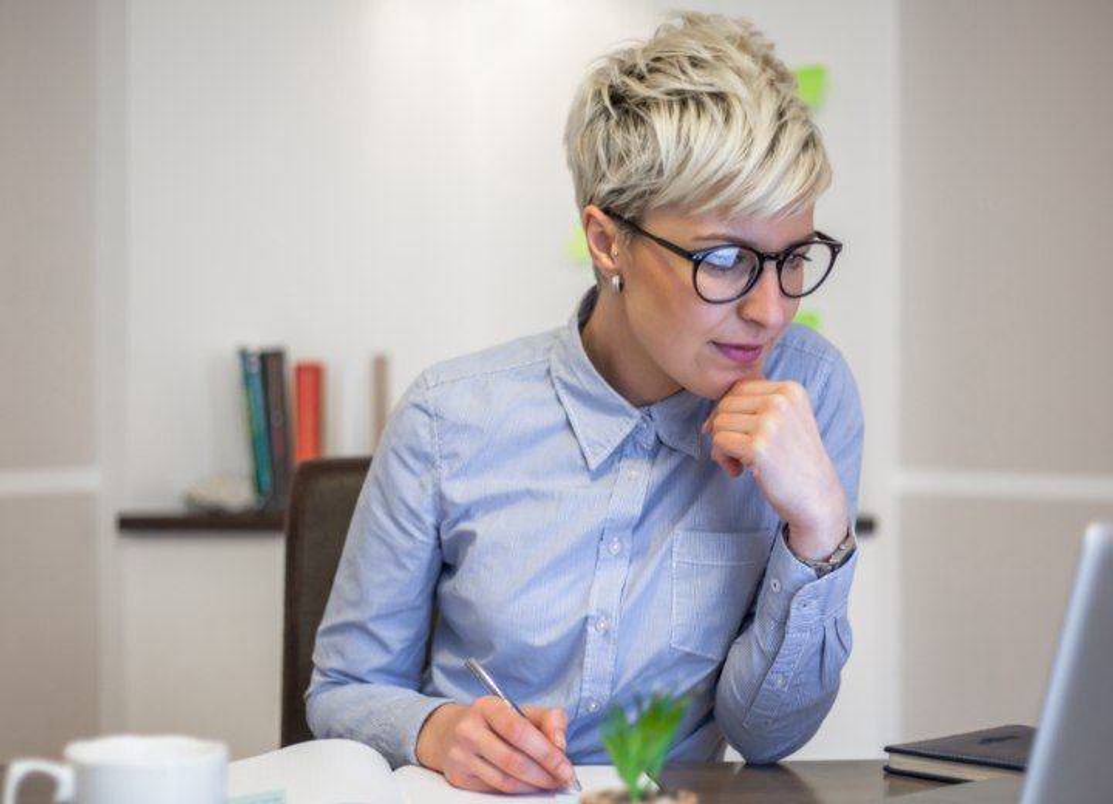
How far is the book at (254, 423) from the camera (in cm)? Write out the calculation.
Endpoints: (248, 349), (265, 496)
True size ~ 33.4 cm
Size in the image = sqrt((265 - 248)**2 + (496 - 349)**2) = 148 px
Focal length ~ 1400 px
Depth = focal length * true size / size in the image = 1400 * 33.4 / 148 = 315.9 cm
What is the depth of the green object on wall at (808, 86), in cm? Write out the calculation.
Endpoints: (810, 64), (810, 109)
True size ~ 10.3 cm
Size in the image = 109 - 64 = 45 px
Depth = focal length * true size / size in the image = 1400 * 10.3 / 45 = 320.4 cm
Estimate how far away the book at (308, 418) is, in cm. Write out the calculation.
Endpoints: (309, 360), (307, 461)
True size ~ 22.8 cm
Size in the image = sqrt((309 - 307)**2 + (461 - 360)**2) = 101 px
Depth = focal length * true size / size in the image = 1400 * 22.8 / 101 = 316.0 cm
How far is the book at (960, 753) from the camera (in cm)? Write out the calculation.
Endpoints: (884, 768), (1031, 747)
True size ~ 13.0 cm
Size in the image = sqrt((1031 - 884)**2 + (768 - 747)**2) = 148 px
Depth = focal length * true size / size in the image = 1400 * 13.0 / 148 = 123.0 cm
